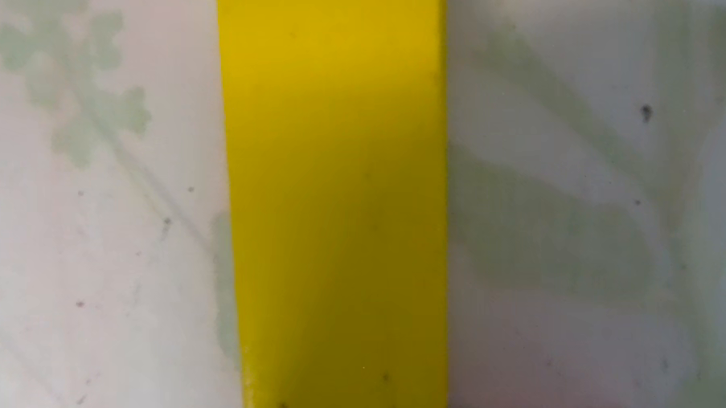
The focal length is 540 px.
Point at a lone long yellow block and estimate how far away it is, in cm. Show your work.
Position in the image: (334, 74)
Endpoints: (221, 77), (445, 69)
Span in pixels = √((445 − 221)² + (77 − 69)²) = 224 px
Actual span ≈ 3.0 cm
Depth = focal length × actual span ÷ span in pixels = 540 × 3.0 ÷ 224 = 7.2 cm
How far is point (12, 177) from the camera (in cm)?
9.0
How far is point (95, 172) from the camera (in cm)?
9.0
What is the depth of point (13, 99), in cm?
8.8
